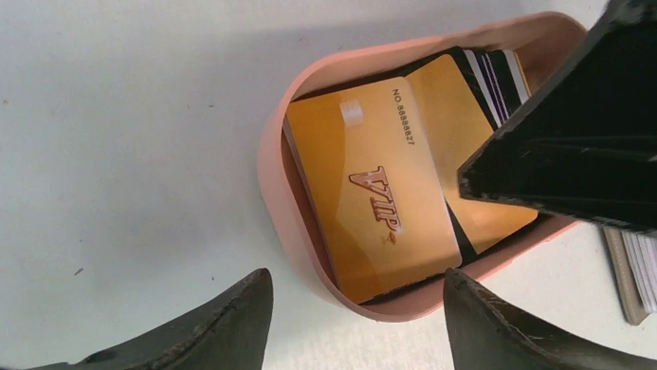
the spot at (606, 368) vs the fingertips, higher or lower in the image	lower
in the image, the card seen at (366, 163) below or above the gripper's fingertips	above
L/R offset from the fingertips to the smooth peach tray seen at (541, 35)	right: 9.5 cm
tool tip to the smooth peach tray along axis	12.8 cm
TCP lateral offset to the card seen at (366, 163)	right: 0.4 cm
